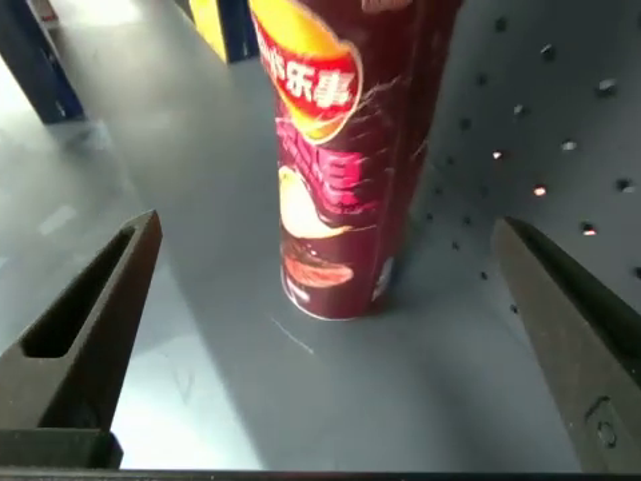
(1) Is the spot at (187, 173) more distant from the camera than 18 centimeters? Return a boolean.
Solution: true
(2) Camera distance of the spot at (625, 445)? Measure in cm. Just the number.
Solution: 7.4
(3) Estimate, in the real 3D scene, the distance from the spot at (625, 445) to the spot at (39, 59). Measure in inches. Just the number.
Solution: 16.2
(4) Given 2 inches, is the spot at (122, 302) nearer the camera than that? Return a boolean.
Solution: false
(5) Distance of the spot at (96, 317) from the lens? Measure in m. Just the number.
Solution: 0.080
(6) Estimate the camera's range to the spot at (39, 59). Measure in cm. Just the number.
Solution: 33.0
